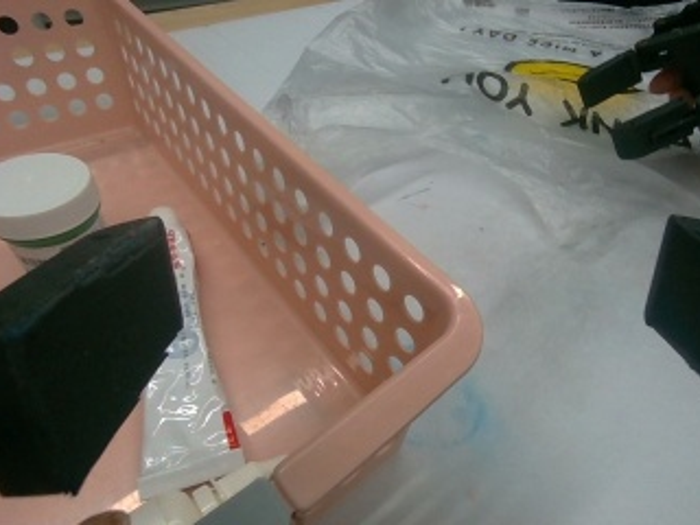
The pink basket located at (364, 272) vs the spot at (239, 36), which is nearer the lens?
pink basket located at (364, 272)
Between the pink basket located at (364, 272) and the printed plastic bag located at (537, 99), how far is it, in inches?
11.8
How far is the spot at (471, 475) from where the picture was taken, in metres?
0.177
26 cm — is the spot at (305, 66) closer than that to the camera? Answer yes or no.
no
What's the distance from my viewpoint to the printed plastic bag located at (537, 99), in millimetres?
377
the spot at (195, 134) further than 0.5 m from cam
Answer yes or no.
no
